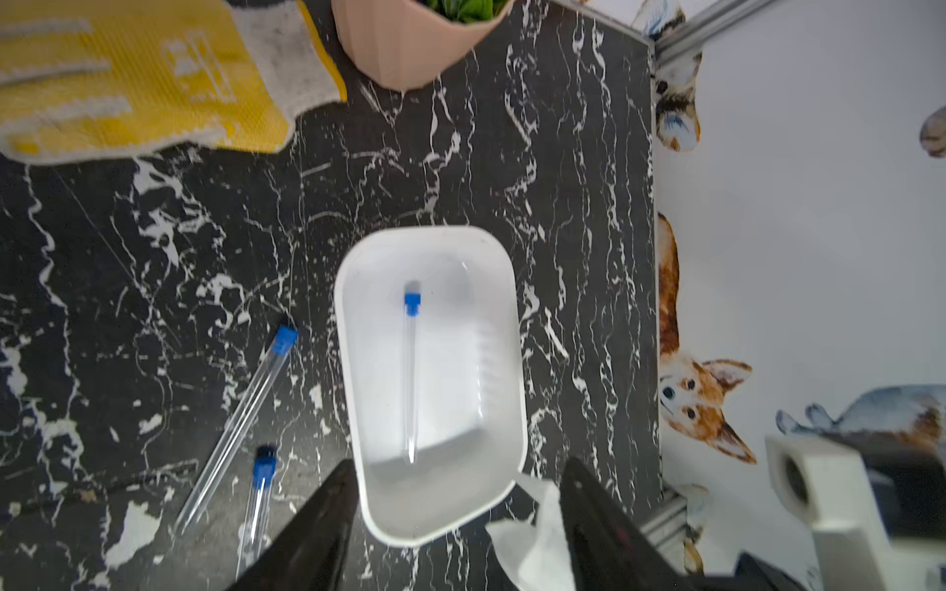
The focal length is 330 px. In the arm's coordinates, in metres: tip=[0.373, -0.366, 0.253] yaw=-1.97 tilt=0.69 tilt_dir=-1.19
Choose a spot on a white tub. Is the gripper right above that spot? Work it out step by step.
White tub: pixel (344, 358)
Going straight down, the gripper lands at: (344, 361)
Error right in the image ~ 0.000 m
Error up in the image ~ 0.002 m
Image right, in the arm's axes = (cos(yaw), sin(yaw)) = (cos(-1.97), sin(-1.97)) = (-0.389, -0.921)
Image up, in the arm's axes = (-sin(yaw), cos(yaw)) = (0.921, -0.389)
Move = error right * image right + error up * image up = 0.000 * (-0.389, -0.921) + 0.002 * (0.921, -0.389) = (0.002, -0.001) m
Target = tip + move = (0.373, -0.366) + (0.002, -0.001) = (0.375, -0.367) m
Length of the move = sqrt(0.002**2 + (-0.001)**2) = 0.002 m
Lined up (within 0.02 m)? 0.002 < 0.02, so yes
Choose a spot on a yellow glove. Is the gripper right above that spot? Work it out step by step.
Yellow glove: pixel (142, 77)
Going straight down, the gripper lands at: (344, 361)
Error right in the image ~ -0.122 m
Error up in the image ~ 0.187 m
Image right, in the arm's axes = (cos(yaw), sin(yaw)) = (cos(-1.97), sin(-1.97)) = (-0.389, -0.921)
Image up, in the arm's axes = (-sin(yaw), cos(yaw)) = (0.921, -0.389)
Move = error right * image right + error up * image up = -0.122 * (-0.389, -0.921) + 0.187 * (0.921, -0.389) = (0.220, 0.040) m
Target = tip + move = (0.373, -0.366) + (0.220, 0.040) = (0.593, -0.326) m
Length of the move = sqrt(0.220**2 + 0.040**2) = 0.224 m
Lined up (within 0.02 m)? 0.224 >= 0.02, so no
